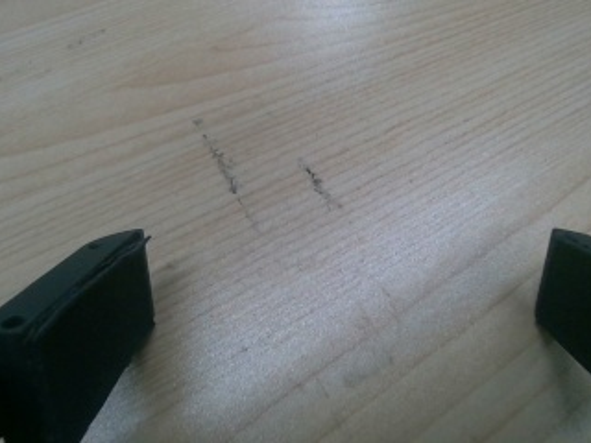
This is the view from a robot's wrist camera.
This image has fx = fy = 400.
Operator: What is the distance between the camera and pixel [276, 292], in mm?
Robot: roughly 99 mm
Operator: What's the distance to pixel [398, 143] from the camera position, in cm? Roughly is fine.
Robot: roughly 12 cm
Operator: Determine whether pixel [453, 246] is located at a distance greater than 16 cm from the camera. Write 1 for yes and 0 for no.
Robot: 0
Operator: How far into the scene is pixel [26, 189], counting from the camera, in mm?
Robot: roughly 114 mm
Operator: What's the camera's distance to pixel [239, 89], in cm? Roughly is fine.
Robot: roughly 13 cm
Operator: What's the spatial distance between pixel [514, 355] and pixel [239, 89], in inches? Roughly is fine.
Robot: roughly 4 in
